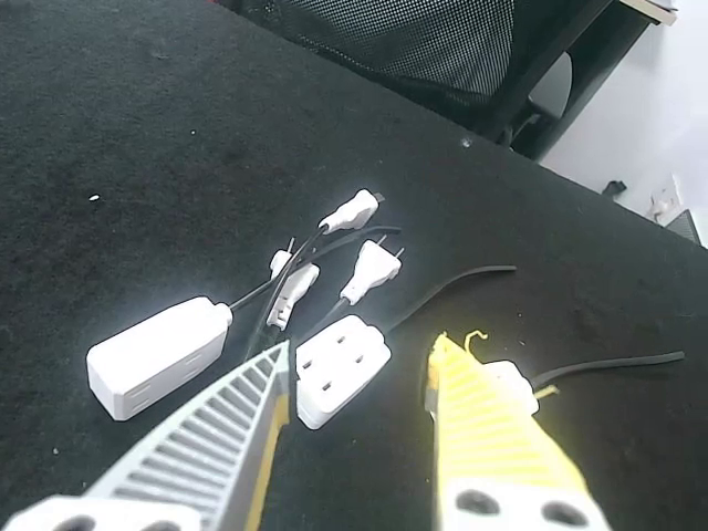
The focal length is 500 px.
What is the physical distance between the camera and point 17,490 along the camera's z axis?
0.17 m

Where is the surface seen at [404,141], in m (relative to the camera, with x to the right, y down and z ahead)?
(0.046, -0.088, 0.373)

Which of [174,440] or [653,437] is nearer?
[174,440]

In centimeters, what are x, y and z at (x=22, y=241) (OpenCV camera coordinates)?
(-13.9, -0.8, 22.1)

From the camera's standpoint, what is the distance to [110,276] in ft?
0.73

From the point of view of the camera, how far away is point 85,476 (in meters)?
0.17

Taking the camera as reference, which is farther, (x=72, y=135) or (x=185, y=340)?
(x=72, y=135)

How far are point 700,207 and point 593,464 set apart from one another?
1.01 metres

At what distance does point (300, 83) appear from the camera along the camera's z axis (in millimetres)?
375

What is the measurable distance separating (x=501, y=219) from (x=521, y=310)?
0.257ft

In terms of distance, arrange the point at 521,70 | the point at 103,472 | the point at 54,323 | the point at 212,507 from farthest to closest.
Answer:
the point at 521,70 → the point at 54,323 → the point at 103,472 → the point at 212,507

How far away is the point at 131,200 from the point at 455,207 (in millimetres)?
203

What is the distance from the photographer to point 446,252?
0.31 m

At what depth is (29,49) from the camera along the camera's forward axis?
30.1 cm

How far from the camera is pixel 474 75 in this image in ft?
2.03

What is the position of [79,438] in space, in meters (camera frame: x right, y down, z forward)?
(-0.094, 0.064, 0.181)

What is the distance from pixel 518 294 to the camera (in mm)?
308

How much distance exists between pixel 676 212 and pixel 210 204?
116.2 centimetres

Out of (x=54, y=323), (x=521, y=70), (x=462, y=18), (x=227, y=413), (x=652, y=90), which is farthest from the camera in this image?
(x=652, y=90)

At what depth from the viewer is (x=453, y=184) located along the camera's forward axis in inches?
14.15

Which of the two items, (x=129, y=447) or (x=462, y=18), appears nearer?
(x=129, y=447)

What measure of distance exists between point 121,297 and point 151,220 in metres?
0.05

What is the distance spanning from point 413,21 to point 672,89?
34.53 inches
